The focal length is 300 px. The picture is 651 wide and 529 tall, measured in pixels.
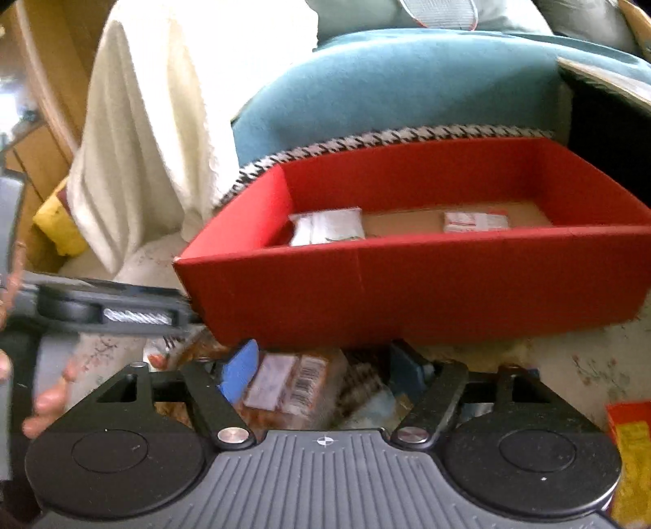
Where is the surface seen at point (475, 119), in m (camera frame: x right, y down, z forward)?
(0.143, -0.149, 0.236)

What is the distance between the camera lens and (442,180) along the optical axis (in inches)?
10.35

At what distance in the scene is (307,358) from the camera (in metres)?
0.155

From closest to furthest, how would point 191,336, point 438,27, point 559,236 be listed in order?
1. point 559,236
2. point 191,336
3. point 438,27

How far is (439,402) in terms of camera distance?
6.9 centimetres

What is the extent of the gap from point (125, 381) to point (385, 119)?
27.2 cm

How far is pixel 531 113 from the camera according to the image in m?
0.222

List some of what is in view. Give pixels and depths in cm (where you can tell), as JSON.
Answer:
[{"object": "red cardboard box", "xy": [407, 293], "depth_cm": 13.0}, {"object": "barcode", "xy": [309, 384], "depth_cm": 14.1}, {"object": "red-and-white packet", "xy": [476, 220], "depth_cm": 23.0}, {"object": "white packet", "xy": [326, 228], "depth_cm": 25.1}, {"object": "teal cushion", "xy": [387, 90], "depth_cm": 23.4}, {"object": "yellow-and-red pack", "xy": [631, 456]}]

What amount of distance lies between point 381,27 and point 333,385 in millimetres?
765

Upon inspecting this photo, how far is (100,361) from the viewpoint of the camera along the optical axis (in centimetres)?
23.6

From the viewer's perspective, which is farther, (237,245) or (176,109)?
(176,109)

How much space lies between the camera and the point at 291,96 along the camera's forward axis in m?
0.250

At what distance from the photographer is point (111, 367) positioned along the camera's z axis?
0.229 metres

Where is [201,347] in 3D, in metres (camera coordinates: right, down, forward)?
(-0.082, 0.046, 0.186)

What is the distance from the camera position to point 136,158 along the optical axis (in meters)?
0.296

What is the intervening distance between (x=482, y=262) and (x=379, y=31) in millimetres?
666

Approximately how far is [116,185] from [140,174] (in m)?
0.056
